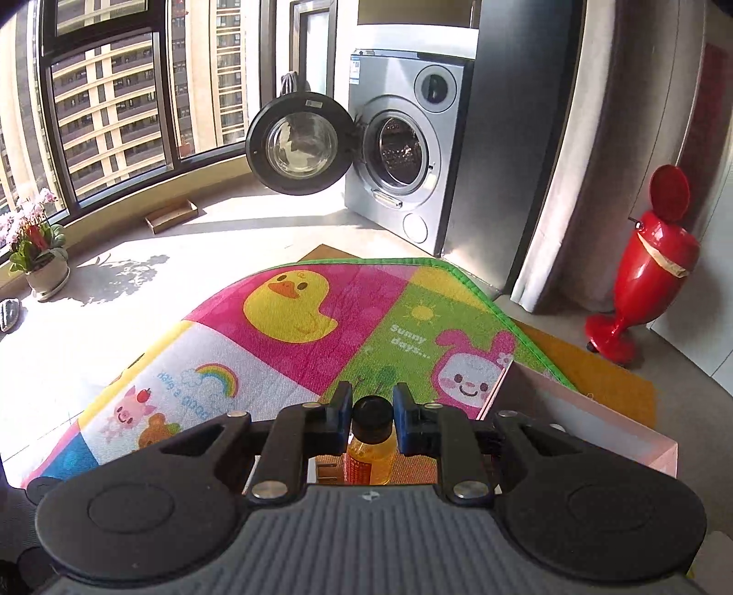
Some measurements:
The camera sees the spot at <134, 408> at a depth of 0.276 metres.
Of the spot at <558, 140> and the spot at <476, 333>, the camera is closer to the spot at <476, 333>.
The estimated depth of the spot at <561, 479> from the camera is 0.054 metres.
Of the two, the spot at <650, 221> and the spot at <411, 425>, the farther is the spot at <650, 221>.
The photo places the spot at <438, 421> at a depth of 0.091 metres.
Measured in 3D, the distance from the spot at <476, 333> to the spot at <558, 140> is 0.832 metres.
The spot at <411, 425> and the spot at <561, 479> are 0.050 metres apart.
